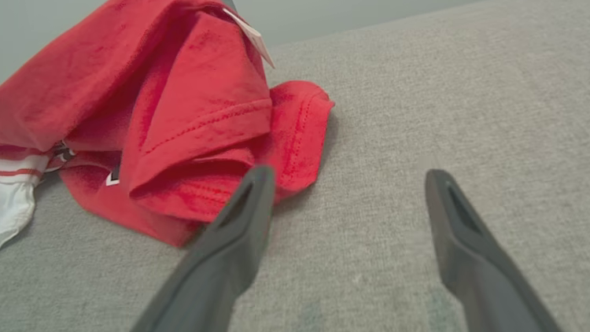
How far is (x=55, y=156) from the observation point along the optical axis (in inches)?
10.24

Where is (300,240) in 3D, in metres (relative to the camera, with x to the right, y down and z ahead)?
(0.002, 0.032, 0.171)

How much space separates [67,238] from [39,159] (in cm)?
7.0

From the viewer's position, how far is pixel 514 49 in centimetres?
23.1

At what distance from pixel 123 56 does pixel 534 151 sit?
0.20 meters

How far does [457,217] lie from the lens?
84 mm

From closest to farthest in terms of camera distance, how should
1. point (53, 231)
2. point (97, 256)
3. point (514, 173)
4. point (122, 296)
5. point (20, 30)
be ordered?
point (514, 173) → point (122, 296) → point (97, 256) → point (53, 231) → point (20, 30)

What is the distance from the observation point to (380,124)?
21.2cm

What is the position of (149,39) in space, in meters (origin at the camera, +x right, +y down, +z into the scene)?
(-0.069, -0.060, 0.193)

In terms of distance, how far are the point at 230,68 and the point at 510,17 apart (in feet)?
0.73

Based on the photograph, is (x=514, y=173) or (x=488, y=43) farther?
(x=488, y=43)

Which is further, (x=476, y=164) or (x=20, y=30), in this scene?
(x=20, y=30)

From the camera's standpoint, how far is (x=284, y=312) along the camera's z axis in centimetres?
14.9

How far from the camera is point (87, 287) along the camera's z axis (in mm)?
191

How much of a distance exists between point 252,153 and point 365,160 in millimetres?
58

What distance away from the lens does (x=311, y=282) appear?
154 millimetres

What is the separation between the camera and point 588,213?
135 mm

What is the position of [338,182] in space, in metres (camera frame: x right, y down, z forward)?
(0.021, 0.008, 0.189)

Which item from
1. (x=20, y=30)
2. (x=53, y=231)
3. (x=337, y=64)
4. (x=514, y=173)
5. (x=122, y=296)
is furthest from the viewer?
(x=20, y=30)

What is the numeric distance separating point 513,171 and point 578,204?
3.0cm

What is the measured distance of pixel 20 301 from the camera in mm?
199

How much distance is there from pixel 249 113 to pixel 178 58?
0.04m
